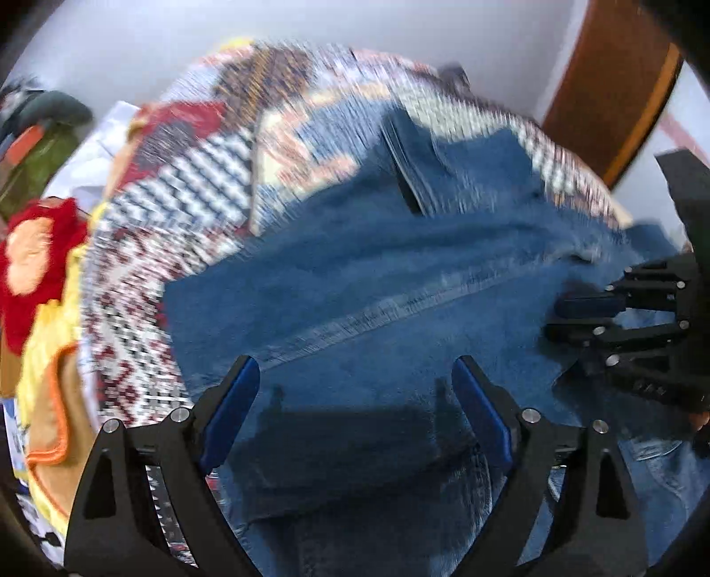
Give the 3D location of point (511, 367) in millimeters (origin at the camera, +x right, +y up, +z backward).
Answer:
(101, -52, -150)

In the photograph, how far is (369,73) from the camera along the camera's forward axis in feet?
1.400

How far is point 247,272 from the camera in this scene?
0.192 meters

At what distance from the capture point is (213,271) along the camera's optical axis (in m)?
0.198

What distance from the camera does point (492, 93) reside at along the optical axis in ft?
4.396

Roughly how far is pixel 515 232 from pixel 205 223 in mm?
292

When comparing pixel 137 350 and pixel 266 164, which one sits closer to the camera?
pixel 137 350

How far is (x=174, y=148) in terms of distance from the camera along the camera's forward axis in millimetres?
306

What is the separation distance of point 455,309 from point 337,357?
83 mm

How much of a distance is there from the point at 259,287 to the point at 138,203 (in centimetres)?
19.3

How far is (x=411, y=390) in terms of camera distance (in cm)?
14.9

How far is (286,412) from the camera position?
5.81 inches

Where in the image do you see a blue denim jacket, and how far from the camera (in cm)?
(377,284), 18.3 cm

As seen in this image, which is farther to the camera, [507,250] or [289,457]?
[507,250]

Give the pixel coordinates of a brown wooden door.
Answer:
[608, 89]

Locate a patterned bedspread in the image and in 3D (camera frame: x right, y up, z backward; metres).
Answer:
[213,187], at (-0.148, 0.103, -0.244)

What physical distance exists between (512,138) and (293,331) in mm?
284

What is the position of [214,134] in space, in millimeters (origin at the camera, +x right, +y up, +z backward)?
(-215, 231, -328)

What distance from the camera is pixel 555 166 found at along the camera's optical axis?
0.309 meters

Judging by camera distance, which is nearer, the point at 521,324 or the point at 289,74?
the point at 521,324
